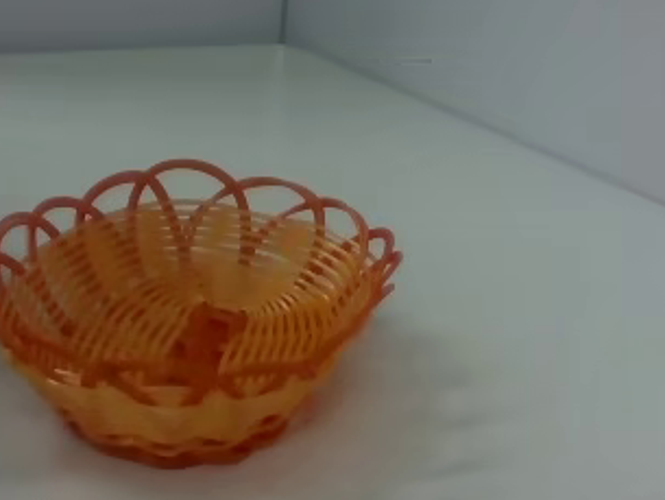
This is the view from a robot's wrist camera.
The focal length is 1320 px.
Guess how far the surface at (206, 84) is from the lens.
Its depth is about 0.836 m.
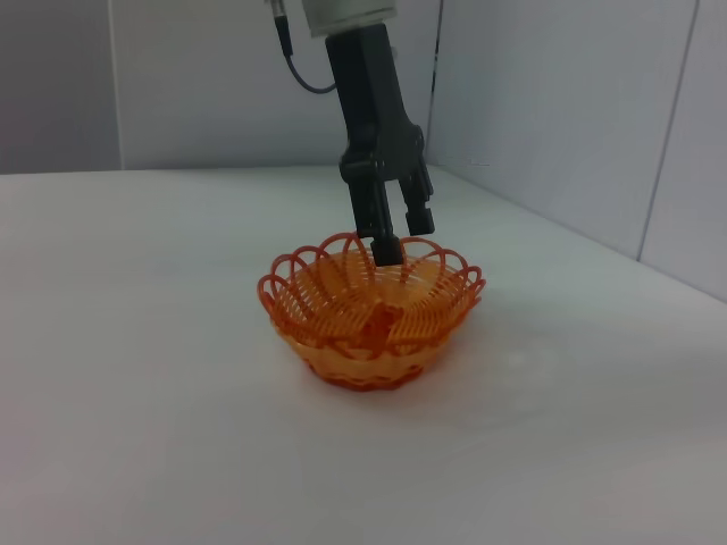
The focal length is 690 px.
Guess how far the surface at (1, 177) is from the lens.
Its depth is about 0.744 m.
